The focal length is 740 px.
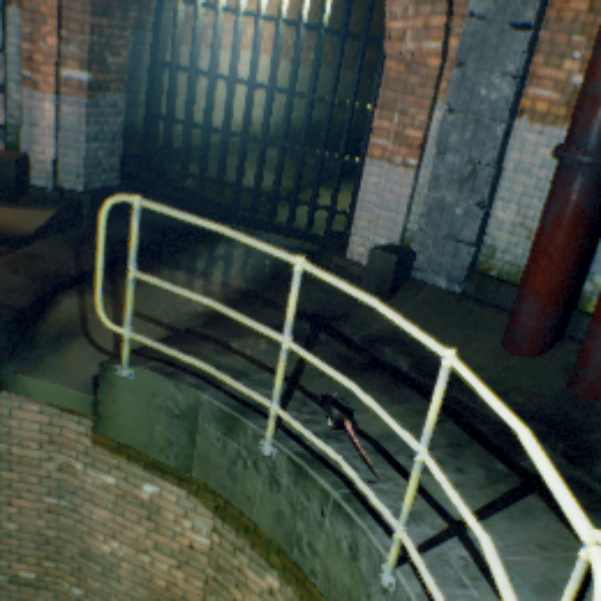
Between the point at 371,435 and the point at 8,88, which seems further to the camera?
the point at 8,88

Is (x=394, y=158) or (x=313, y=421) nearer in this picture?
(x=313, y=421)

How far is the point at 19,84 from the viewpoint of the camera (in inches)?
349

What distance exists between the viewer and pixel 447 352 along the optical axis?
3337 mm

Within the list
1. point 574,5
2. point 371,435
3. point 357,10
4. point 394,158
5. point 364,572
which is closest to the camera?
point 364,572

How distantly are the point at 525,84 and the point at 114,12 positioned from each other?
476 cm

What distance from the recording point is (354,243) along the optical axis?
8459mm

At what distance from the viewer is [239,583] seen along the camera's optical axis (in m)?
5.80

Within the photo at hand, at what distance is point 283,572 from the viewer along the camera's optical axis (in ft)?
17.8

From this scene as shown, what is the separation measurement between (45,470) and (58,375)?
0.97 m

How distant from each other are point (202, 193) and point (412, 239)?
4898 mm

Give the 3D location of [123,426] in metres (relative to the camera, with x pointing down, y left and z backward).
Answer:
(1.02, 1.38, -5.79)

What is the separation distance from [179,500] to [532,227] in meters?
4.16

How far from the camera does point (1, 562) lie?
6.93m

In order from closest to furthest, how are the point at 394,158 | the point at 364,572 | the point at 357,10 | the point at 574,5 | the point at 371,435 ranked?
1. the point at 364,572
2. the point at 371,435
3. the point at 574,5
4. the point at 394,158
5. the point at 357,10

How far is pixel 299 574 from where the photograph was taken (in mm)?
5235

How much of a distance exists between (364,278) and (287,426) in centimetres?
296

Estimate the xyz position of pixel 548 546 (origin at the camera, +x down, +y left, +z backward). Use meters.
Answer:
(1.46, -1.48, -4.13)

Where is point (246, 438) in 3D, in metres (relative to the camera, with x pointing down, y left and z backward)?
(0.98, 0.37, -5.05)

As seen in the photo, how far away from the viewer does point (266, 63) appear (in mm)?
16679

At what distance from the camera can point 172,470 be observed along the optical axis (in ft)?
19.8

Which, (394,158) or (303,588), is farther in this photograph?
(394,158)

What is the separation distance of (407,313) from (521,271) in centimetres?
116
